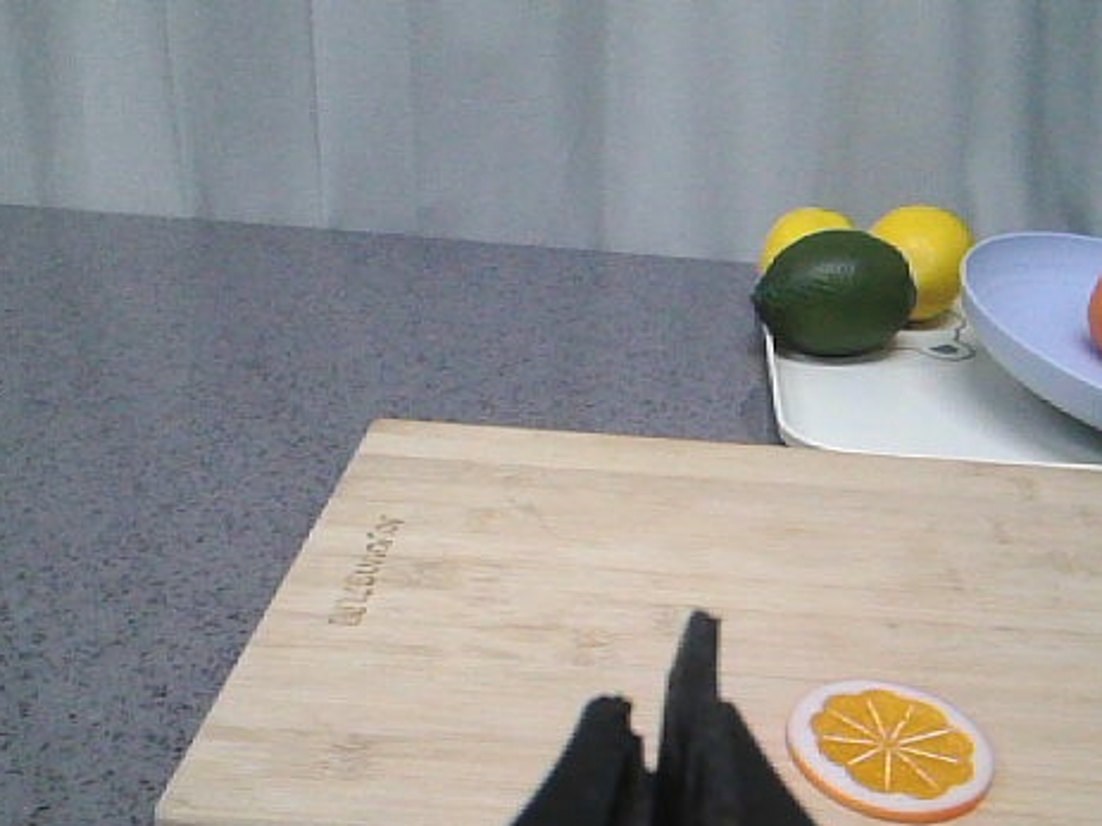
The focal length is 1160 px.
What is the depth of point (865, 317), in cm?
61.4
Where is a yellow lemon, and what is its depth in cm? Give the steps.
Location: (934, 239)
Endpoints: (910, 205), (952, 301)
Size in pixels = sqrt((952 - 910)^2 + (301 - 205)^2) = 105 px
True size ≈ 6.2 cm
Depth = focal length * true size / size in pixels = 1160 * 6.2 / 105 = 68.5 cm
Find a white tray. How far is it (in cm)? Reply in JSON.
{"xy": [934, 398], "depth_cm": 60.4}
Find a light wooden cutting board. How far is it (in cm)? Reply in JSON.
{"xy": [489, 577], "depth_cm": 40.1}
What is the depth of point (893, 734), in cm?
33.8
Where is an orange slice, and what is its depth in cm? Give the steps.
Location: (886, 748)
Endpoints: (789, 726), (990, 776)
Size in pixels = sqrt((990 - 789)^2 + (776 - 726)^2) = 207 px
True size ≈ 5.7 cm
Depth = focal length * true size / size in pixels = 1160 * 5.7 / 207 = 31.9 cm
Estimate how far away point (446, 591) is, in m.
0.390
